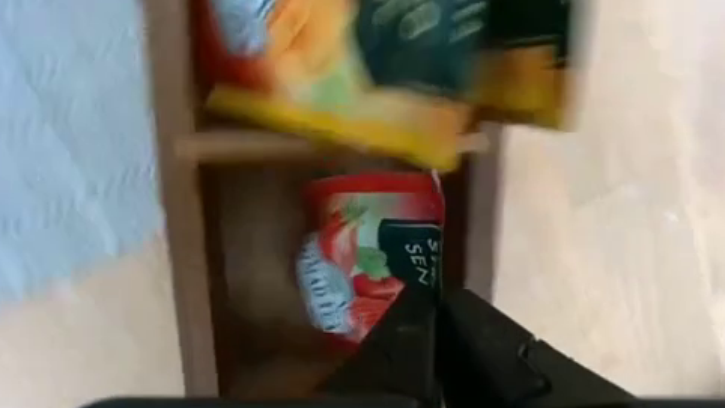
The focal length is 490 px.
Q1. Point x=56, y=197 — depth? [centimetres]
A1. 14.5

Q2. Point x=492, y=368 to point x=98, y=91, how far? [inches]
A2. 5.1

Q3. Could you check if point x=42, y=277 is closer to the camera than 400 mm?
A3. yep

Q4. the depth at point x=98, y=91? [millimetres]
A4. 140

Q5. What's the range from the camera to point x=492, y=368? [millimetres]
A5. 65

